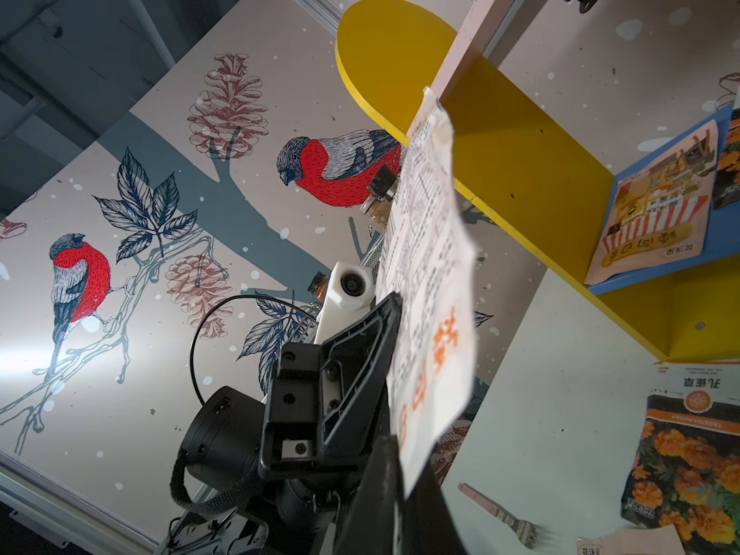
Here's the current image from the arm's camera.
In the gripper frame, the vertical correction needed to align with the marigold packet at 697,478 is 0.204 metres down.
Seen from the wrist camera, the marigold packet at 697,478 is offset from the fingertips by 0.283 metres right.
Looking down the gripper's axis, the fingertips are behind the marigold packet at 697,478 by 0.121 metres.
